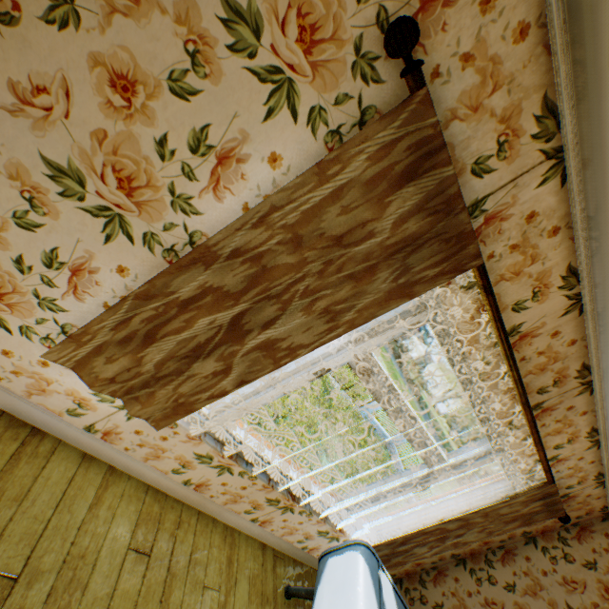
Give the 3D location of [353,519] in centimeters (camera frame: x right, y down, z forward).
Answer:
(50, 217, 308)

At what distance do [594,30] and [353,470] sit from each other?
18.7m

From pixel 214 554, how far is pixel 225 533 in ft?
0.61

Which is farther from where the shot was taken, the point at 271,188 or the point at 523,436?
the point at 523,436

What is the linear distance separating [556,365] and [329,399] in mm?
17552

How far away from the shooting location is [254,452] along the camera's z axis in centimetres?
227

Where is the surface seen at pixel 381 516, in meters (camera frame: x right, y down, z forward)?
(4.28, 11.83, 17.02)

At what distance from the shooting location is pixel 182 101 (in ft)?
3.35

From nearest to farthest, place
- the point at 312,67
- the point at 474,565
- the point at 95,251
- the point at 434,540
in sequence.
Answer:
1. the point at 312,67
2. the point at 95,251
3. the point at 434,540
4. the point at 474,565

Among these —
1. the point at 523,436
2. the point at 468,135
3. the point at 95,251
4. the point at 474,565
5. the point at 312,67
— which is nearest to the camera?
the point at 312,67

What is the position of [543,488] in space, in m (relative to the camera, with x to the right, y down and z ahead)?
(1.99, 1.53, 2.53)

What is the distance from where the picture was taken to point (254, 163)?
114cm

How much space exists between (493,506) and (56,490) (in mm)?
3265

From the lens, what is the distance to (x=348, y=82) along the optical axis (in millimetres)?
1032

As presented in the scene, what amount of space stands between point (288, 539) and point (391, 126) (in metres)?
3.44

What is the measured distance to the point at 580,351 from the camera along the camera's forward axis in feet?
6.05

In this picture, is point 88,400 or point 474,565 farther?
point 474,565

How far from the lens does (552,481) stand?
2.48 m

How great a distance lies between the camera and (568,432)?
7.59ft

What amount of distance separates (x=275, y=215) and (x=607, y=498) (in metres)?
4.20

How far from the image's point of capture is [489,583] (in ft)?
10.9

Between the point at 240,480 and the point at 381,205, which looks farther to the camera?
the point at 240,480

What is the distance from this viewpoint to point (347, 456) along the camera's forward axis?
16.5m
